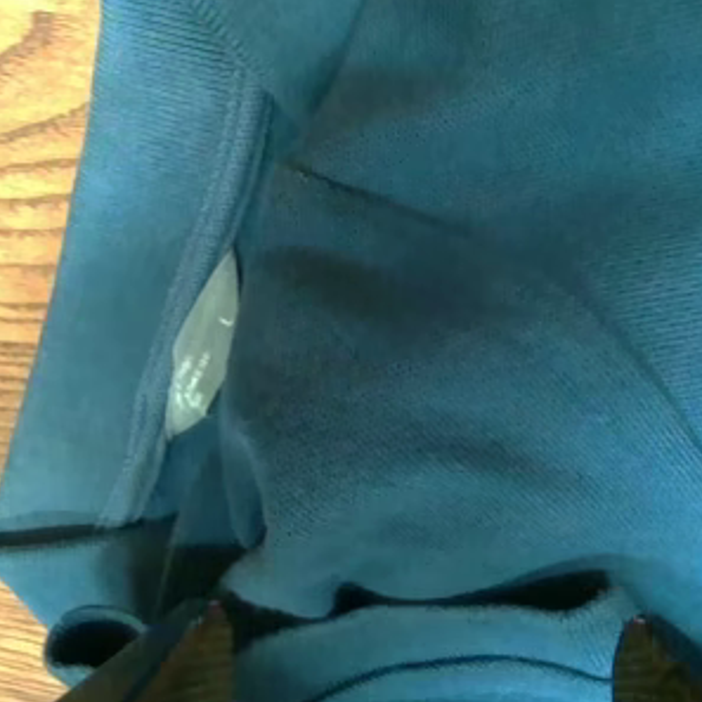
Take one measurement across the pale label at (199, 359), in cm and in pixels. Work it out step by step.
Physical size ≈ 4.2 cm
Edge pixels: (185, 432), (218, 265)
Apparent size = sqrt((218 - 185)^2 + (432 - 265)^2) = 170 px
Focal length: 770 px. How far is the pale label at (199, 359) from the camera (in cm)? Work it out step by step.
Depth = focal length * physical size / apparent size = 770 * 4.2 / 170 = 19.0 cm
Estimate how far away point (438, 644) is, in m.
0.170
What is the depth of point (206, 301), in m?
0.178
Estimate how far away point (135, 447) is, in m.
0.187
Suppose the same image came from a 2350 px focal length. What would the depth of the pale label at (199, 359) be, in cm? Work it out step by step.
Depth = focal length * physical size / apparent size = 2350 * 4.2 / 170 = 58.1 cm
